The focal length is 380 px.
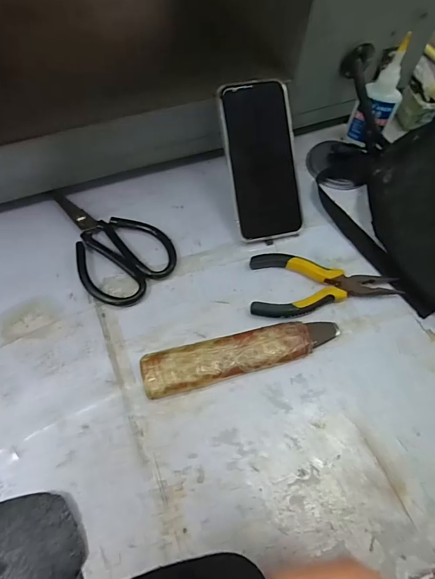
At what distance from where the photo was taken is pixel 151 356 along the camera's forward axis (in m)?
0.342

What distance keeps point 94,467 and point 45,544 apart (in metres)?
0.059

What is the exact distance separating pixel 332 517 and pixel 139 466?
162mm

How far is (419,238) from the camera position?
39.7cm

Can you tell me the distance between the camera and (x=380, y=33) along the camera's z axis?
0.415 m

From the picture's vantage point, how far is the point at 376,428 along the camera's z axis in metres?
0.336

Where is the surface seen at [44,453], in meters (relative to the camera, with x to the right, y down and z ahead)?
(-0.145, 0.138, 0.315)

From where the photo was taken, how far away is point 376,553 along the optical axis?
0.292 metres

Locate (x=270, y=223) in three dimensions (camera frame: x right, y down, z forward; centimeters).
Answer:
(5.9, -7.4, 42.2)

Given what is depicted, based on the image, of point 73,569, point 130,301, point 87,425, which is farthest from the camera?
point 130,301

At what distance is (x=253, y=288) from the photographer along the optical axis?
15.64 inches

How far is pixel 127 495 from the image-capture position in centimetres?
30.4

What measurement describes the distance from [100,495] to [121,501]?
1.8 cm

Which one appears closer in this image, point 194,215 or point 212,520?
point 212,520

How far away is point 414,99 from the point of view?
491 mm

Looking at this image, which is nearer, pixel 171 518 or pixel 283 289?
pixel 171 518

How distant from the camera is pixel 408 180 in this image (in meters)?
0.401

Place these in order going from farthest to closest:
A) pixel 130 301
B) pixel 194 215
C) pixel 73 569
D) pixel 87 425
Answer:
pixel 194 215 → pixel 130 301 → pixel 87 425 → pixel 73 569

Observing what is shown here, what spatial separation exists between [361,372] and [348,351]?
0.074 feet

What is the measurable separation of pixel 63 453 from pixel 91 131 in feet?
1.014

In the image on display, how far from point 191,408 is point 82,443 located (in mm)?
96

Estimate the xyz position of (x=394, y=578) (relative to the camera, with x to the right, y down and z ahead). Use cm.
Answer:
(13.5, 22.0, 28.5)

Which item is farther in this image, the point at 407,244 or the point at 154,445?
the point at 407,244
